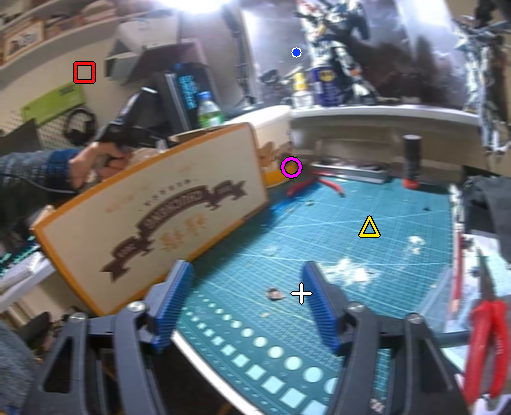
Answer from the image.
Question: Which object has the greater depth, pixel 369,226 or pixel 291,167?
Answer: Pixel 291,167.

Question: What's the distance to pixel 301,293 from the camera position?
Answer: 20.4 centimeters.

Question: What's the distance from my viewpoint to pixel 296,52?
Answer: 47.3 centimeters.

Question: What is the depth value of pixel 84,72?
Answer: 71.0 centimeters.

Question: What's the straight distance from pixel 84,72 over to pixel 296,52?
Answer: 109.5 centimeters.

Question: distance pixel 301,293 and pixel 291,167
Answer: 30.5 centimeters.

